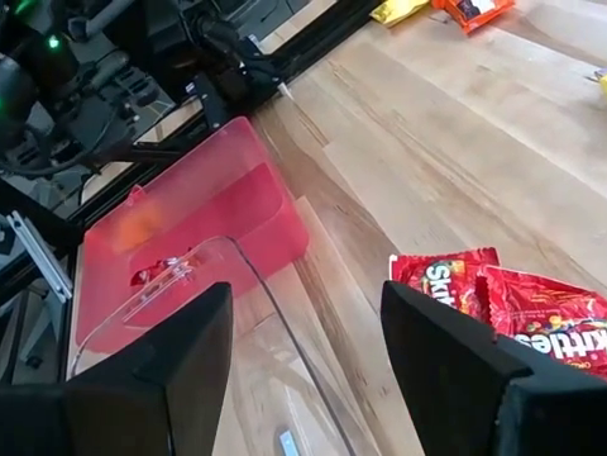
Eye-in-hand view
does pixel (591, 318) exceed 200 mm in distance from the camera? Yes
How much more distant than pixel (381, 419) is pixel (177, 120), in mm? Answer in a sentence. Pixel (177, 120) is farther by 433 mm.
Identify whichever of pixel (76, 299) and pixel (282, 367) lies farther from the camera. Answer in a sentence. Pixel (76, 299) is further away.
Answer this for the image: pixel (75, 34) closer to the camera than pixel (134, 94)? No
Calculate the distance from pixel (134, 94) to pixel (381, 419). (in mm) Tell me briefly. Best guess: 421 mm.
